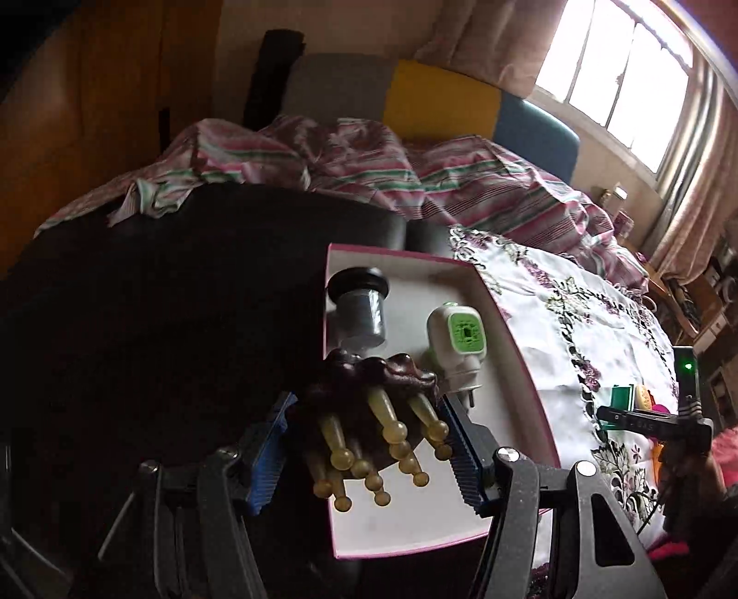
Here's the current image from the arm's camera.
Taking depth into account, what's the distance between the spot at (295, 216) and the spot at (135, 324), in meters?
approx 0.284 m
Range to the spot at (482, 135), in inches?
Maybe 29.5 in.
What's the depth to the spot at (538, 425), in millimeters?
Somewhere near 211 mm.
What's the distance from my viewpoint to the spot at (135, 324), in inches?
The spot at (135, 324) sits about 9.2 in away.
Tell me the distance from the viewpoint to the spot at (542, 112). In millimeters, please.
681 mm, roughly.
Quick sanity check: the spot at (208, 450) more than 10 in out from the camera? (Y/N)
N
